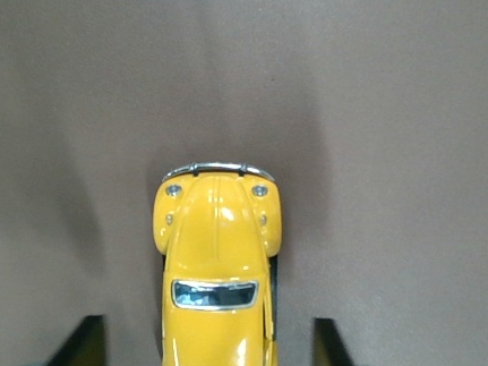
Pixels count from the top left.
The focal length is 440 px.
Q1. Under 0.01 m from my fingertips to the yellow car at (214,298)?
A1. No

